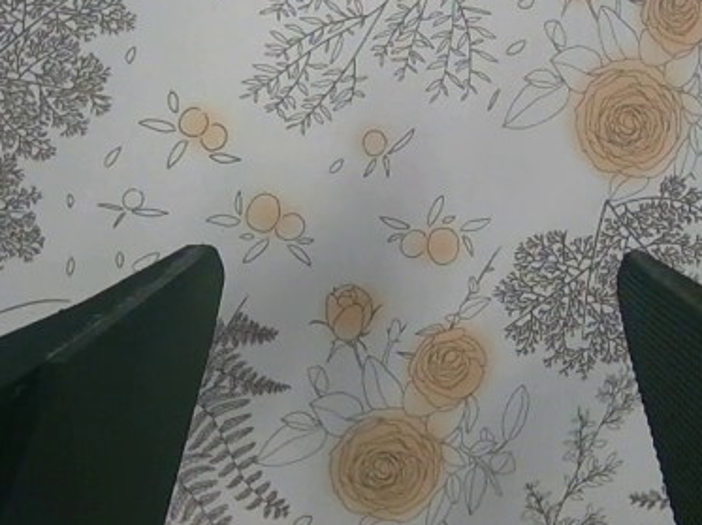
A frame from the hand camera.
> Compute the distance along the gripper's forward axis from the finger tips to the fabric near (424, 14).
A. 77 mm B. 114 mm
B
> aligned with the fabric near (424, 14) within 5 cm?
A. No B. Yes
B
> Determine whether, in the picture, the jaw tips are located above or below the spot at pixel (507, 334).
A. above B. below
A
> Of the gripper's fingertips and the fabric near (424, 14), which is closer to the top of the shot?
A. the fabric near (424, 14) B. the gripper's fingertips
A
